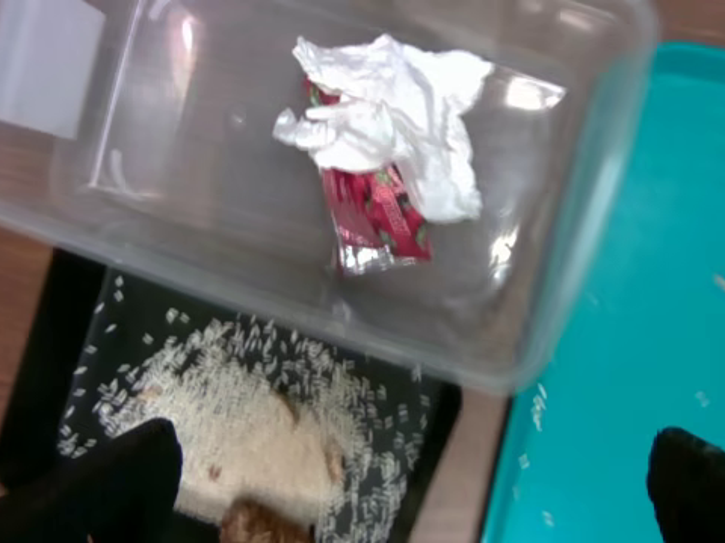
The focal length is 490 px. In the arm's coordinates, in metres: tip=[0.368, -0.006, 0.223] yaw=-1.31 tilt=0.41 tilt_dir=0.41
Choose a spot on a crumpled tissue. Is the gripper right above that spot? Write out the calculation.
Crumpled tissue: pixel (393, 113)
Spot straight below the gripper: (437, 308)
Offset right in the image ≈ -0.024 m
Offset up in the image ≈ 0.112 m
Image right, in the arm's axes = (cos(yaw), sin(yaw)) = (cos(-1.31), sin(-1.31)) = (0.258, -0.966)
Image up, in the arm's axes = (-sin(yaw), cos(yaw)) = (0.966, 0.258)
Move = offset right · image right + offset up · image up = -0.024 · (0.258, -0.966) + 0.112 · (0.966, 0.258) = (0.102, 0.052) m
New position = tip + move = (0.368, -0.006) + (0.102, 0.052) = (0.470, 0.046) m
Distance to move = √(0.102² + 0.052²) = 0.114 m
Lined up (within 0.02 m)? 0.114 ≥ 0.02, so no
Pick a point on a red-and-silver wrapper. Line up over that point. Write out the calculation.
Red-and-silver wrapper: pixel (373, 219)
Spot straight below the gripper: (437, 308)
Offset right in the image ≈ -0.037 m
Offset up in the image ≈ 0.055 m
Image right, in the arm's axes = (cos(yaw), sin(yaw)) = (cos(-1.31), sin(-1.31)) = (0.258, -0.966)
Image up, in the arm's axes = (-sin(yaw), cos(yaw)) = (0.966, 0.258)
Move = offset right · image right + offset up · image up = -0.037 · (0.258, -0.966) + 0.055 · (0.966, 0.258) = (0.044, 0.050) m
New position = tip + move = (0.368, -0.006) + (0.044, 0.050) = (0.412, 0.044) m
Distance to move = √(0.044² + 0.050²) = 0.067 m
Lined up to begin with (within 0.02 m)? 0.067 ≥ 0.02, so no
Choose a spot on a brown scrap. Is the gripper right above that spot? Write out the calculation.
Brown scrap: pixel (257, 521)
Spot straight below the gripper: (437, 308)
Offset right in the image ≈ -0.120 m
Offset up in the image ≈ -0.149 m
Image right, in the arm's axes = (cos(yaw), sin(yaw)) = (cos(-1.31), sin(-1.31)) = (0.258, -0.966)
Image up, in the arm's axes = (-sin(yaw), cos(yaw)) = (0.966, 0.258)
Move = offset right · image right + offset up · image up = -0.120 · (0.258, -0.966) + (-0.149) · (0.966, 0.258) = (-0.175, 0.077) m
New position = tip + move = (0.368, -0.006) + (-0.175, 0.077) = (0.193, 0.071) m
Distance to move = √((-0.175)² + 0.077²) = 0.191 m
Lined up (within 0.02 m)? 0.191 ≥ 0.02, so no
